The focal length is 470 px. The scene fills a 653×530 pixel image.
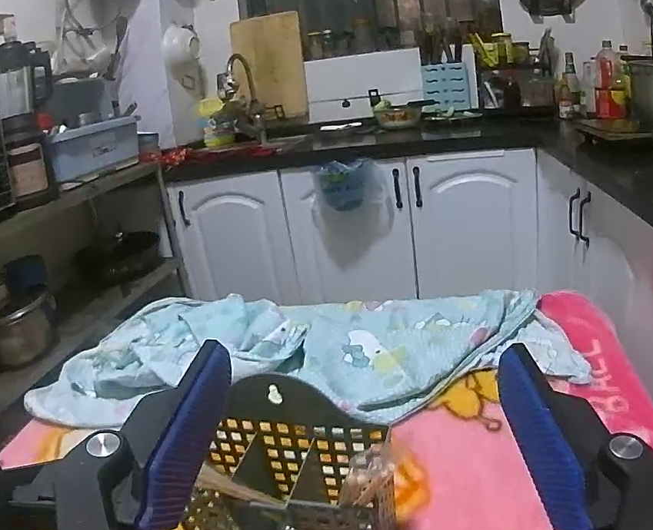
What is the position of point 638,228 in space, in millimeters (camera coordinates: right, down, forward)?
(500, -52, 642)

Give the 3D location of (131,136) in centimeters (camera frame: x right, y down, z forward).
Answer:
(-67.6, -42.8, 148.0)

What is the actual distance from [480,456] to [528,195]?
111.7cm

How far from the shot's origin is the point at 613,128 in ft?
2.965

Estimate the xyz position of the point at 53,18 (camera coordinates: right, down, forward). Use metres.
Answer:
(-1.053, -0.897, 1.380)

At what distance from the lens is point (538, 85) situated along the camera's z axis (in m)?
1.590

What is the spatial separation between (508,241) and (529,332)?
884 mm

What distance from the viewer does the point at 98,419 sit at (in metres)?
0.554

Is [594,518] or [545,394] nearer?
[594,518]

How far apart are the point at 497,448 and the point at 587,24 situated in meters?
1.834

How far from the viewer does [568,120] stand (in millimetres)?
1453

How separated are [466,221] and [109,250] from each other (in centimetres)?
121.4

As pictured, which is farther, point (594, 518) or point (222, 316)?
point (222, 316)

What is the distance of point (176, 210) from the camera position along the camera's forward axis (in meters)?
1.637

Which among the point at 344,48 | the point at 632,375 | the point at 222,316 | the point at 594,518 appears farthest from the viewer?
the point at 344,48

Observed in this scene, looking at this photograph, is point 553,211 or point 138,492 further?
point 553,211

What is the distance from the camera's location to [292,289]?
5.466ft

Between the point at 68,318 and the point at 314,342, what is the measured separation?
3.164 feet

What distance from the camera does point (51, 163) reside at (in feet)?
3.597

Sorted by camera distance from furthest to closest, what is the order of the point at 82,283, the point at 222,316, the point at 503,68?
the point at 503,68 → the point at 82,283 → the point at 222,316

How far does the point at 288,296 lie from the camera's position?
168.0 cm

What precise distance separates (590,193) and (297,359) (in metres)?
0.705

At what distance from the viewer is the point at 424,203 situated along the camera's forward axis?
4.741 ft
